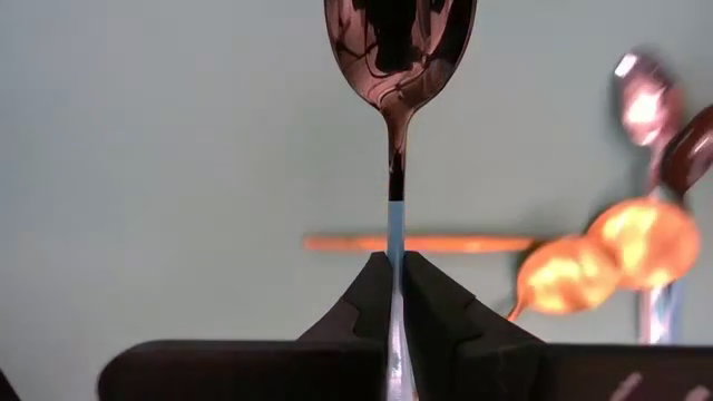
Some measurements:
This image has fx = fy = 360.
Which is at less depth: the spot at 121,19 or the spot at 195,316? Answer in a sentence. Checking the spot at 121,19 against the spot at 195,316, the one with less depth is the spot at 121,19.
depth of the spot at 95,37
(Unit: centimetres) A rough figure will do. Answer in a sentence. The range from the camera to the spot at 95,37 is 15 cm.
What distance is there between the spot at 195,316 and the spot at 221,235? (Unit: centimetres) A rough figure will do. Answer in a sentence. In the real scene, the spot at 195,316 and the spot at 221,235 are separated by 5 cm, point to point.
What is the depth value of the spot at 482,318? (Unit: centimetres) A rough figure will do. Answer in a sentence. The spot at 482,318 lies at roughly 7 cm from the camera.
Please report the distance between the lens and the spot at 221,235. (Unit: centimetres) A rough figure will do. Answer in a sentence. Looking through the camera, the spot at 221,235 is about 18 cm away.
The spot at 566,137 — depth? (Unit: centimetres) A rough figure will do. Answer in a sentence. The spot at 566,137 is at a depth of 21 cm.
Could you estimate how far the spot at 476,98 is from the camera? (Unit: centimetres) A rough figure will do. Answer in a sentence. The camera depth at the spot at 476,98 is 19 cm.
